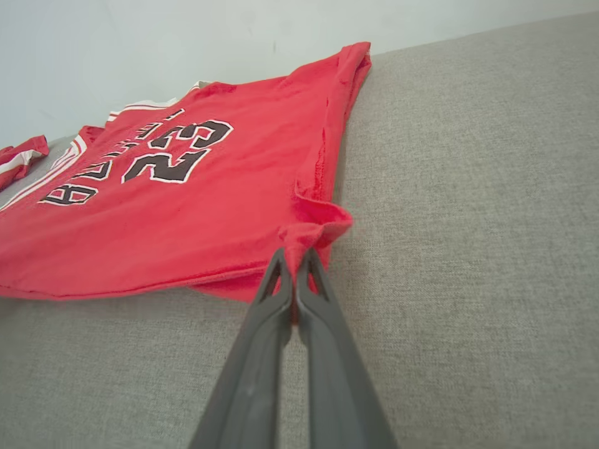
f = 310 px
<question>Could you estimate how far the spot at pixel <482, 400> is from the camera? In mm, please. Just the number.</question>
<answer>117</answer>
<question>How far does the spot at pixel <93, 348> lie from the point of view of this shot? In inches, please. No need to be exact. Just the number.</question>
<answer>8</answer>
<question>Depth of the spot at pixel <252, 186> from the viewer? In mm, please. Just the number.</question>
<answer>210</answer>
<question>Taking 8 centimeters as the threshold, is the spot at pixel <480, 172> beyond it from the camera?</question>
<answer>Yes</answer>
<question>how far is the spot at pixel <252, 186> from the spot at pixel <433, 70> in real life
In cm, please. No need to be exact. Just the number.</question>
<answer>21</answer>
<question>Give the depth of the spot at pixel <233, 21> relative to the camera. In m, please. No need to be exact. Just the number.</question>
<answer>0.50</answer>
